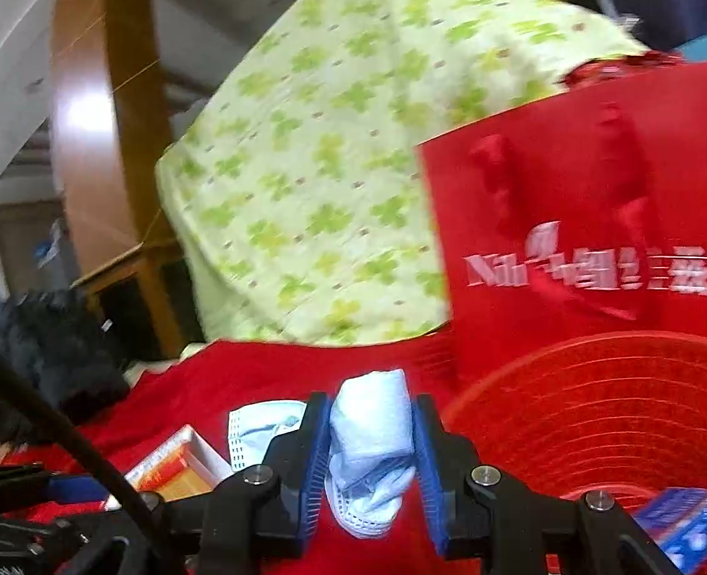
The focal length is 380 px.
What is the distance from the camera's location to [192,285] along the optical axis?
1.302 metres

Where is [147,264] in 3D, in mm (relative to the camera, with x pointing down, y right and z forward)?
(-78, -665, 1109)

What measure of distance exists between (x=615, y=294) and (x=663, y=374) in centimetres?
8.2

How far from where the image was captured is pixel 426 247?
103.6 centimetres

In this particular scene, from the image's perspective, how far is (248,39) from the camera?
301.8cm

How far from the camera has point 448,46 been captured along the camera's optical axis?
69.2cm

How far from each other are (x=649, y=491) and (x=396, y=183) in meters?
0.981

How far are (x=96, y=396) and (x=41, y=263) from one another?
4126 millimetres

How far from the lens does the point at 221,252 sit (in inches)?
44.45

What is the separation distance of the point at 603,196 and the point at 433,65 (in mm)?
645

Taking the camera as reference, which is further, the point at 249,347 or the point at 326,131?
the point at 326,131

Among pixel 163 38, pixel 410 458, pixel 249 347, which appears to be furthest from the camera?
pixel 163 38

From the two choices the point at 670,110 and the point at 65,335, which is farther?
the point at 65,335

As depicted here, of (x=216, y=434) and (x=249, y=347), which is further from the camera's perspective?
(x=249, y=347)

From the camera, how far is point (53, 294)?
103.0cm

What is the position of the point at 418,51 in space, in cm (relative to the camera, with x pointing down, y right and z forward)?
(-56.9, 15.1, 78.8)

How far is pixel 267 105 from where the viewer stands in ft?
3.741

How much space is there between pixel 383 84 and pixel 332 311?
688 mm

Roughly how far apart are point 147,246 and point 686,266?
129.8cm

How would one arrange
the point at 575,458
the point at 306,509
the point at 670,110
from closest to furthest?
the point at 306,509 → the point at 670,110 → the point at 575,458

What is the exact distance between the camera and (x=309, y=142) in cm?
111.6

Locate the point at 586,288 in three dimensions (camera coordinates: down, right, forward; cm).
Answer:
(-0.1, 20.3, 29.1)

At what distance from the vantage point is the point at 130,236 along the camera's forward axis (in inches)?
43.47
